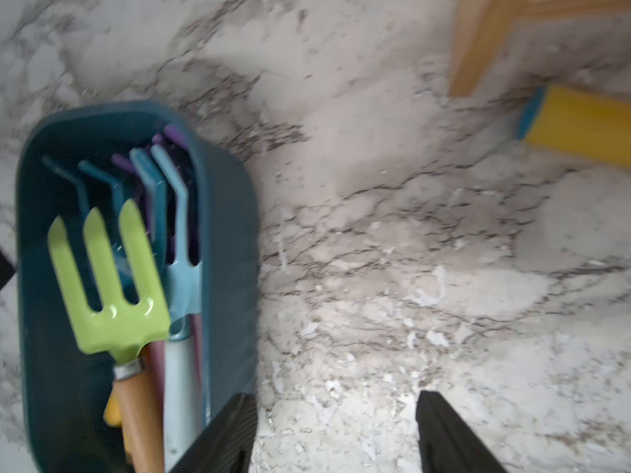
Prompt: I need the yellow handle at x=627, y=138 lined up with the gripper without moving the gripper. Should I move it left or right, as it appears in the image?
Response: left

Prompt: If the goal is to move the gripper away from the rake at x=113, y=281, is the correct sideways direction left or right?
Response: right

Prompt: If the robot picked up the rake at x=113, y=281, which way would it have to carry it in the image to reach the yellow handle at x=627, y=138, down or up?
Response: up

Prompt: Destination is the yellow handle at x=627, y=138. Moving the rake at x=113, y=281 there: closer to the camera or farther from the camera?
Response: closer

